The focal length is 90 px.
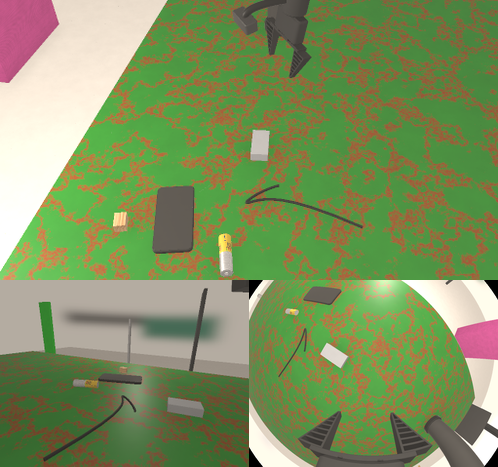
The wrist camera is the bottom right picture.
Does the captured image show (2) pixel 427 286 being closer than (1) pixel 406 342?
No

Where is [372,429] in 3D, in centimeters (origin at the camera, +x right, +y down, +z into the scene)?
(-0.5, 18.9, 26.5)

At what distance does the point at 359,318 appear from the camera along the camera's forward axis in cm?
21.4

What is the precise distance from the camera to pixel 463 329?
2.485 ft

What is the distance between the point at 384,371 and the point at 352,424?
0.642ft

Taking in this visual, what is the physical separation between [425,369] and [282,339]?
1.675ft

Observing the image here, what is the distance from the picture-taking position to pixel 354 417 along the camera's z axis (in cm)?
25.2

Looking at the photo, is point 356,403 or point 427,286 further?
point 427,286

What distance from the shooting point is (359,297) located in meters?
0.202

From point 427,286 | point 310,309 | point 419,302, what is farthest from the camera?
point 427,286

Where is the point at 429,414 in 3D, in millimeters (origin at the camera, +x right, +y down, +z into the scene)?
(222, 162, 281)

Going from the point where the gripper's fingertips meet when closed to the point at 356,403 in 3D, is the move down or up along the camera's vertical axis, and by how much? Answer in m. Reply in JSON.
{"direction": "down", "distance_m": 0.025}

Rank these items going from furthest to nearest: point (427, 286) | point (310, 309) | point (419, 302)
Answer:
point (427, 286) → point (419, 302) → point (310, 309)

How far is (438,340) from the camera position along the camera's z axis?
24.3 centimetres

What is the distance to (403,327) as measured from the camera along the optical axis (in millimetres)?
227

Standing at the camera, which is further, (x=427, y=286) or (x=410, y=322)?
(x=427, y=286)

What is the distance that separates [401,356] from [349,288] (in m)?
0.283

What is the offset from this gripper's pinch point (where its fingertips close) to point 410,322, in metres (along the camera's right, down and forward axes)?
(0.123, -0.216, 0.104)

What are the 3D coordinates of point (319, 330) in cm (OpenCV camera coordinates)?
(-15.5, -12.4, 20.7)

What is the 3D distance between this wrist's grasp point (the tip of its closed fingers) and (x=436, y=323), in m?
0.356

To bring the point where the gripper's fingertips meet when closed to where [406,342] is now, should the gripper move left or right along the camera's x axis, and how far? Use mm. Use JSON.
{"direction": "right", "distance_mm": 106}

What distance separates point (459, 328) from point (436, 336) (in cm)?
146.7

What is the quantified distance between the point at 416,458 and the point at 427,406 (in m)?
0.426

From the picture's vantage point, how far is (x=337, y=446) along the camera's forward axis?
26.7 centimetres

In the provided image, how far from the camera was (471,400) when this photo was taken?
324 mm

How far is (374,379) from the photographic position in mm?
241

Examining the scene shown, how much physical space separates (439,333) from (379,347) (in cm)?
23.4
